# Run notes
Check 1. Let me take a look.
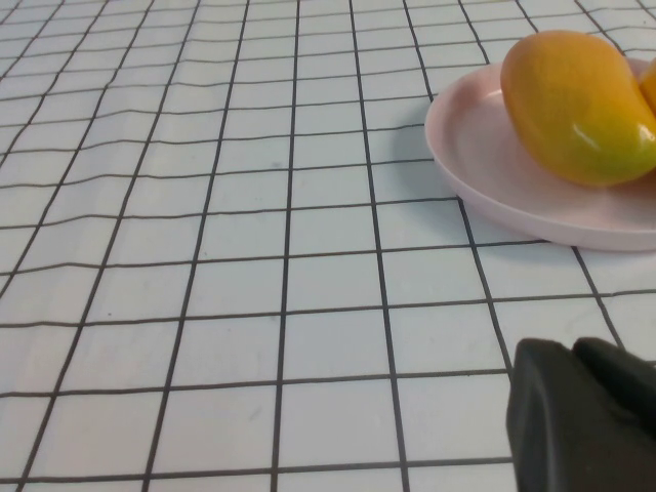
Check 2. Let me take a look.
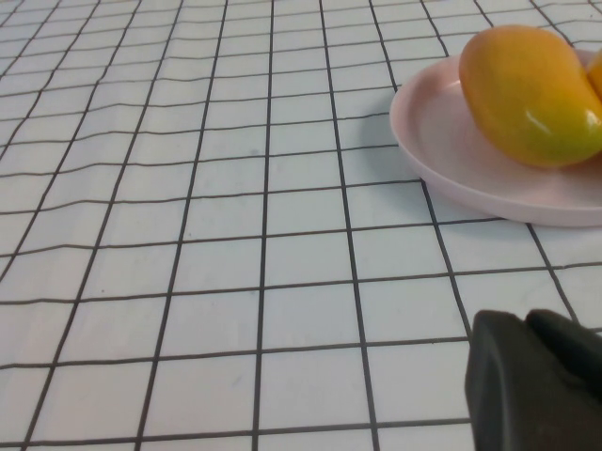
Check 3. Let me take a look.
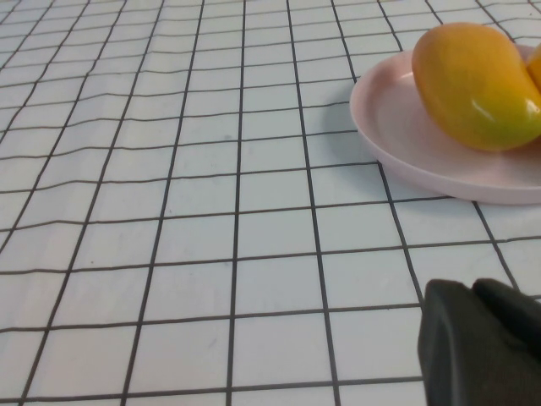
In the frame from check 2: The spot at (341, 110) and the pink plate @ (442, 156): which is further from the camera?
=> the spot at (341, 110)
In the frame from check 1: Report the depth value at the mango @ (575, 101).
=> roughly 31.4 centimetres
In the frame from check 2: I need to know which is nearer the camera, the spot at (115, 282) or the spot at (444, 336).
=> the spot at (444, 336)
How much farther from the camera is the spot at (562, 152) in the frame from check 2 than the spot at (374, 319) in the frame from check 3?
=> 5.6 centimetres
